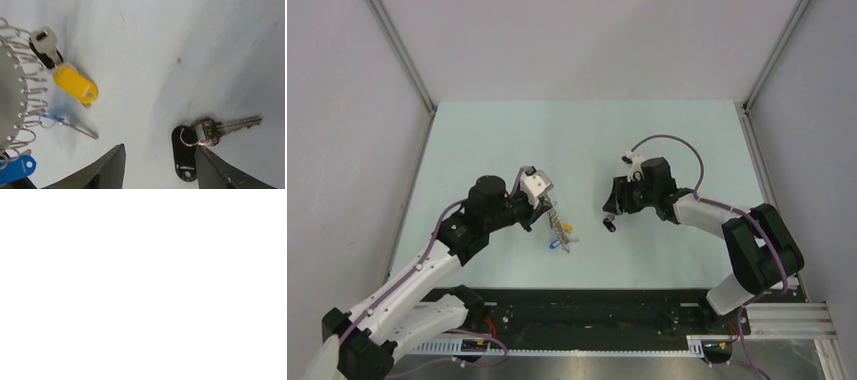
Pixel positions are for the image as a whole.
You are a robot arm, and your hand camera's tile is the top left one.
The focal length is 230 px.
Operator: how far forward along the gripper's axis is the black-headed key at (184, 154) relative to the finger tips
No need to be exact. Tell me briefly.
Robot: Estimated 2 cm.
Operator: Please check if the fingers are aligned to the yellow-headed key at (75, 86) within 5 cm.
Robot: no
Operator: Left or right: which way must the jaws travel to line up with the blue-headed key at (9, 170)? Answer in a sentence.
Robot: It's left for the blue-headed key at (9, 170).
Operator: From the tips of the fingers, how far forward along the approach axis is the blue-headed key at (9, 170)? No need to be exact. Tell me briefly.
Robot: 2 cm along the approach axis.
Operator: How far forward is the yellow-headed key at (75, 86), measured from the fingertips along where the gripper points? No need to be exact. Tell me briefly.
Robot: 9 cm or so.
Operator: what sideways move puts the gripper in line with the black-headed key at (184, 154)? No need to be exact. Reply in plain English.
Robot: Roughly 2 cm to the right for the black-headed key at (184, 154).
